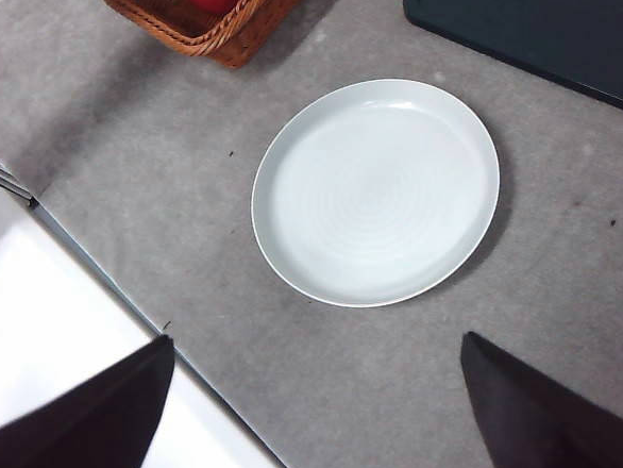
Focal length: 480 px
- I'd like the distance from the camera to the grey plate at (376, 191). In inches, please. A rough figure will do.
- 14 inches
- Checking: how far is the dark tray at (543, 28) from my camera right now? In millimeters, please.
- 365 millimeters
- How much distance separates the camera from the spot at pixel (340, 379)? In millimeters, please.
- 326 millimeters
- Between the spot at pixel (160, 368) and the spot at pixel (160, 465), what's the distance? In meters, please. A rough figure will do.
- 0.28 meters
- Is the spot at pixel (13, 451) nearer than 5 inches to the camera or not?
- Yes
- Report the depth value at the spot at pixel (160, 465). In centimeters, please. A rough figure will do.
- 35 centimeters
